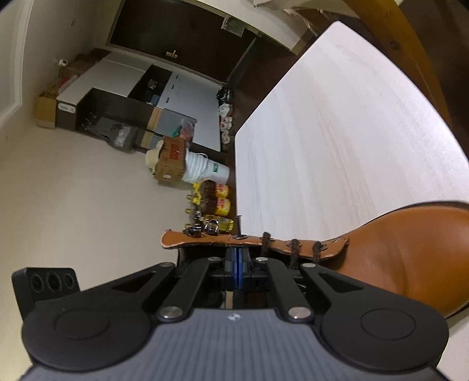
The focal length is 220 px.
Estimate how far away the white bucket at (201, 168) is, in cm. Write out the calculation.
Real size ≈ 43.3 cm
Edge pixels: (185, 166), (229, 172)
Size in the image = √((229 - 185)² + (172 - 166)²) = 44 px
Distance = focal length × real size / size in the image = 220 × 43.3 / 44 = 216.5 cm
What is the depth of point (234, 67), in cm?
279.7
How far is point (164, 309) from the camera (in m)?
0.052
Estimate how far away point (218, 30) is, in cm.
226.9
